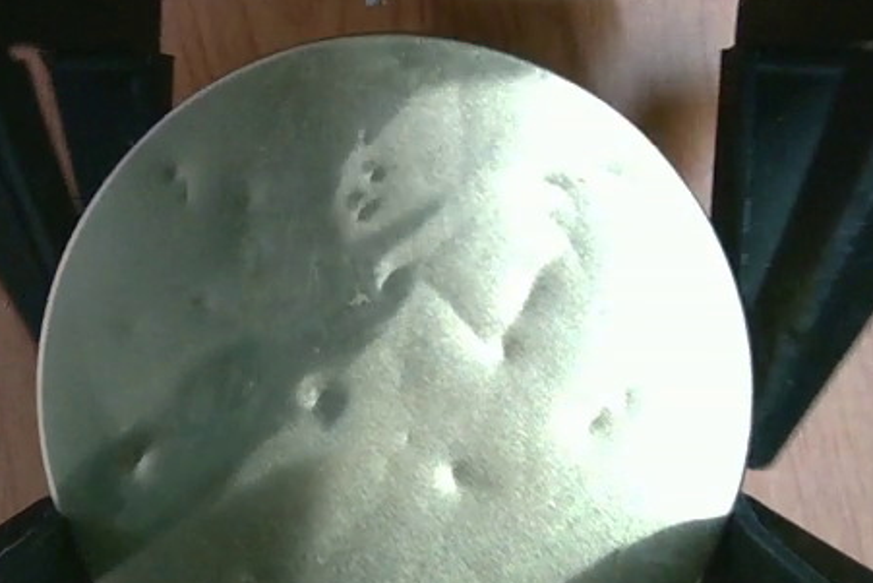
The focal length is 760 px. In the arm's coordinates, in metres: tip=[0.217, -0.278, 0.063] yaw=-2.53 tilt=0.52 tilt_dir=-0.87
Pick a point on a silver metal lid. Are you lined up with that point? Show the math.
Silver metal lid: at (393, 351)
Where the gripper would land: (395, 546)
Offset right in the picture ≈ 0.000 m
Offset up in the picture ≈ 0.024 m
Picture right, in the arm's axes = (cos(yaw), sin(yaw)) = (cos(-2.53), sin(-2.53)) = (-0.819, -0.574)
Picture up, in the arm's axes = (-sin(yaw), cos(yaw)) = (0.574, -0.819)
Move = offset right × picture right + offset up × picture up = 0.000 × (-0.819, -0.574) + 0.024 × (0.574, -0.819) = (0.014, -0.020) m
New position = tip + move = (0.217, -0.278) + (0.014, -0.020) = (0.231, -0.298) m
Distance to move = √(0.014² + (-0.020)²) = 0.024 m
Lined up (within 0.02 m)? 0.024 ≥ 0.02, so no
